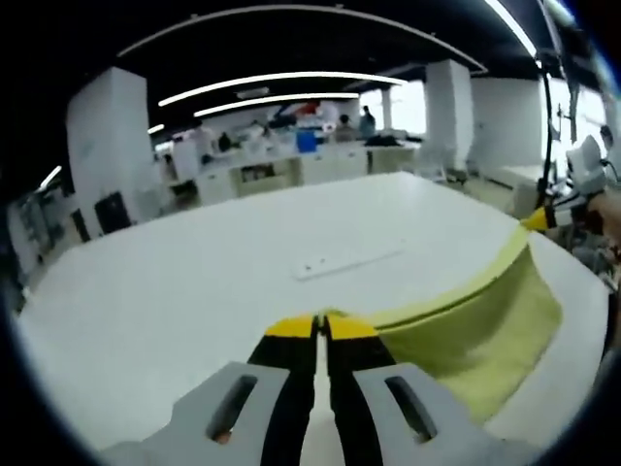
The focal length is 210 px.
Query: The spot at x=353, y=101 or the spot at x=282, y=366, farther from camera?
A: the spot at x=353, y=101 B: the spot at x=282, y=366
Result: A
Query: What depth does the camera see the spot at x=430, y=91 at?
A: 178 cm B: 95 cm C: 332 cm
Result: C
Query: For the spot at x=423, y=70 and the spot at x=277, y=205, which is farther from the camera?
A: the spot at x=423, y=70 B: the spot at x=277, y=205
Result: A
Query: What is the depth value of the spot at x=452, y=79?
A: 1716 cm B: 488 cm C: 260 cm D: 915 cm
Result: C
Query: How far away from the viewer does the spot at x=397, y=109 sit?
A: 203 cm B: 483 cm C: 313 cm
Result: B
Query: How far apart are the spot at x=452, y=79 and the spot at x=423, y=70 in real space, point to point?
A: 59 cm B: 12 cm C: 129 cm D: 27 cm
Result: C
